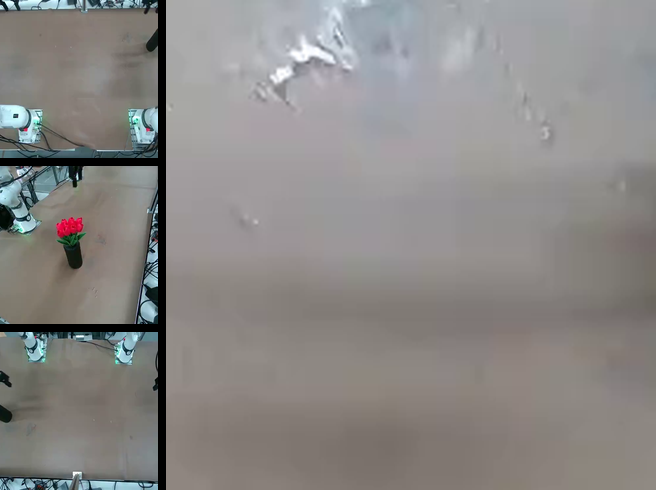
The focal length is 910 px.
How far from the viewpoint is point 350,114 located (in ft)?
1.818

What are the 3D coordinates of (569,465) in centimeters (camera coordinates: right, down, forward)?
(10.2, 14.2, 59.4)

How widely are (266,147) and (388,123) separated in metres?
0.075

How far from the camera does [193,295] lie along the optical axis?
22.06 inches

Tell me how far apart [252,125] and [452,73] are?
0.124 meters

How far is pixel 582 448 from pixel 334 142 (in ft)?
0.823

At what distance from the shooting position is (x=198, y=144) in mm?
549

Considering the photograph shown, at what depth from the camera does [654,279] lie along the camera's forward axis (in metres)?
0.582

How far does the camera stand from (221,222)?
55.6 cm

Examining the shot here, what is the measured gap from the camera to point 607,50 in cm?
56.1

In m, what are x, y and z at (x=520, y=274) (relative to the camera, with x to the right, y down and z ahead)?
(0.066, 0.019, 0.575)

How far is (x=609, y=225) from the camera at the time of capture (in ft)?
1.887

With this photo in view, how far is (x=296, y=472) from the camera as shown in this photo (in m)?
0.581

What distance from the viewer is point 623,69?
56.4cm

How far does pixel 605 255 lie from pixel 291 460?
0.774ft

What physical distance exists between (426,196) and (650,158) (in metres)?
0.136

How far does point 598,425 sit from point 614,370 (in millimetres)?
37

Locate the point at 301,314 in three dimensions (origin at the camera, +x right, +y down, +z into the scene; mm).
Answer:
(-69, 44, 567)
